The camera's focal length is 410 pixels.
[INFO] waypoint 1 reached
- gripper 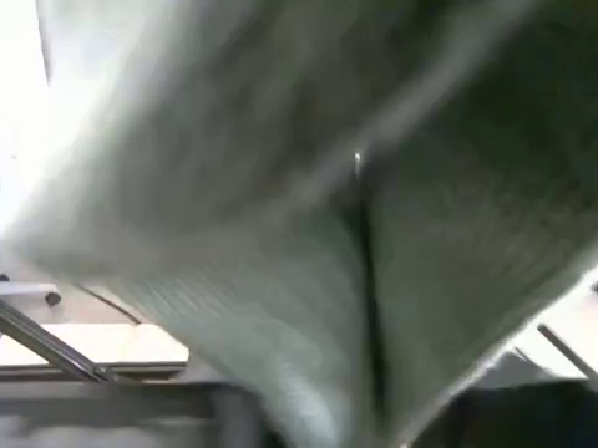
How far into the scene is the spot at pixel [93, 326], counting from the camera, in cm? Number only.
68

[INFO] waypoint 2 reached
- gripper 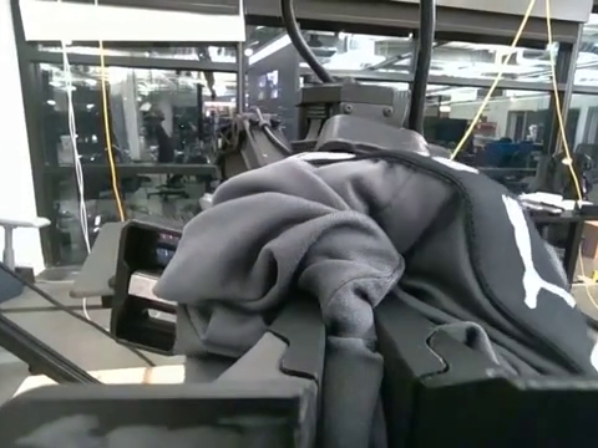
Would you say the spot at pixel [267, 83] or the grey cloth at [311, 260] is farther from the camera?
spot at pixel [267, 83]

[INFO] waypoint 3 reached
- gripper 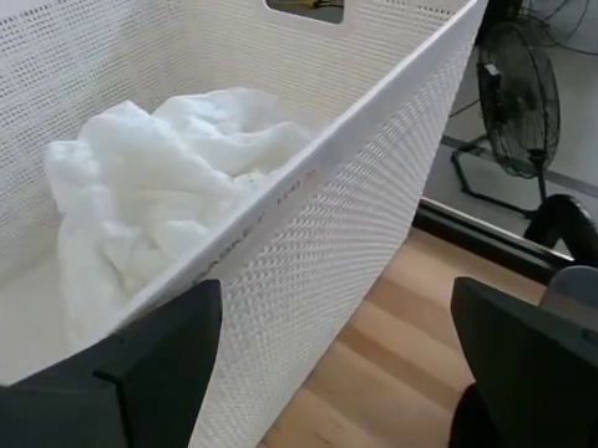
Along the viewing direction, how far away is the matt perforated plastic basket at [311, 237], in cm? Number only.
16

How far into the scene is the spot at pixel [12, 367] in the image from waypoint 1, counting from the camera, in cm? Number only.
56

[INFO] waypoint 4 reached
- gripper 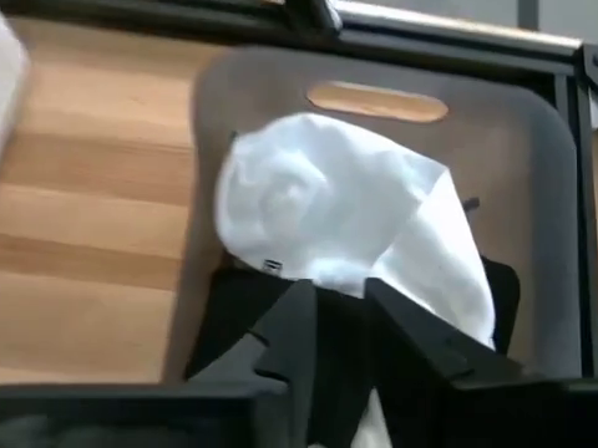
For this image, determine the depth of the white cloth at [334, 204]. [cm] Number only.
18

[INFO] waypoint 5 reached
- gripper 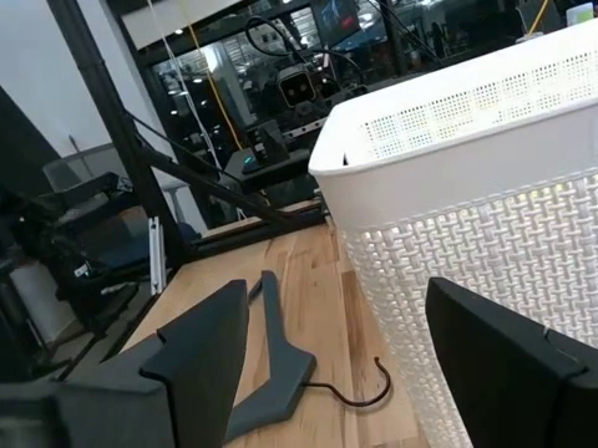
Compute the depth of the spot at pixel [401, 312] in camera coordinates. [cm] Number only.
19

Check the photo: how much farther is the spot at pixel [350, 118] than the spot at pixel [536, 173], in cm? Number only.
16

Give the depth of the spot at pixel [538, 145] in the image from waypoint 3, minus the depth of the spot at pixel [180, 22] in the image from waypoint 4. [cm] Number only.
110

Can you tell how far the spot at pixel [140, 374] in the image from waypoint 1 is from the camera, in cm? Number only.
57

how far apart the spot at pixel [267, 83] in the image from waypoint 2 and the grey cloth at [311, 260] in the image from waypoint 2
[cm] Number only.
118

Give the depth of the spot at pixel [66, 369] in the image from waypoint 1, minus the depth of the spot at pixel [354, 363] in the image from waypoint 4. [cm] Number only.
33

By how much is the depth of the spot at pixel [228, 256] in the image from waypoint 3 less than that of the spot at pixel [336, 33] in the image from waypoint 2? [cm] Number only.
331

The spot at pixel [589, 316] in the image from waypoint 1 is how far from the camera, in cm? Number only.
228

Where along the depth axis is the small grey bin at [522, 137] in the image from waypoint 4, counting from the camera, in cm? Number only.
21

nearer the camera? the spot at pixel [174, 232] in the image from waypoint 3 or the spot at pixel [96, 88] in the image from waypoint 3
spot at pixel [174, 232] in the image from waypoint 3

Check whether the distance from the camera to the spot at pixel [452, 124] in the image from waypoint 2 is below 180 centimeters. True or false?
False

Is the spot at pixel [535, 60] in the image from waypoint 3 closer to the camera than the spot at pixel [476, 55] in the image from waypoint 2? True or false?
True

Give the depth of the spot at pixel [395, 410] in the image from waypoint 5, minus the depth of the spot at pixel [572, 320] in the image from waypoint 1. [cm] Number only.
-194

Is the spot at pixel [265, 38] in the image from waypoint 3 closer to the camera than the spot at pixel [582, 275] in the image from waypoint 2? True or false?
True

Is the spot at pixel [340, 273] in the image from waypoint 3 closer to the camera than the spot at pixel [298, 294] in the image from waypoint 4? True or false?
False

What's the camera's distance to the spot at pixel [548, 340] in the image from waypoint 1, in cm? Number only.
208

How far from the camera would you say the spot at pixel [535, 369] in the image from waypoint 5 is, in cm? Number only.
6

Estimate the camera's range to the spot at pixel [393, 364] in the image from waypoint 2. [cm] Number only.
7

